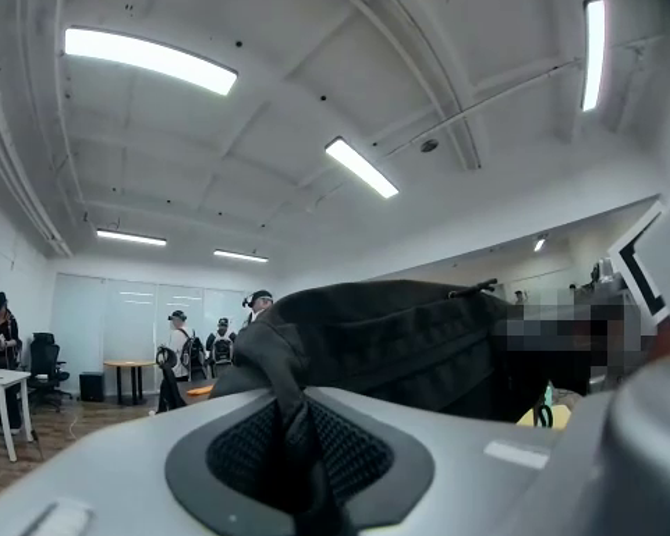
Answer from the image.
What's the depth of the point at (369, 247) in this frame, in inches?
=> about 175.8in
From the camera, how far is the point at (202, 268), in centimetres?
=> about 461.6cm
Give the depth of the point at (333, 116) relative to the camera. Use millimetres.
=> about 2445mm
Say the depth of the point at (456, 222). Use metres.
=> about 3.424m
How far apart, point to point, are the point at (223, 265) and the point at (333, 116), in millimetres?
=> about 4411mm
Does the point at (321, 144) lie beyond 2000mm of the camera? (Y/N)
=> Y
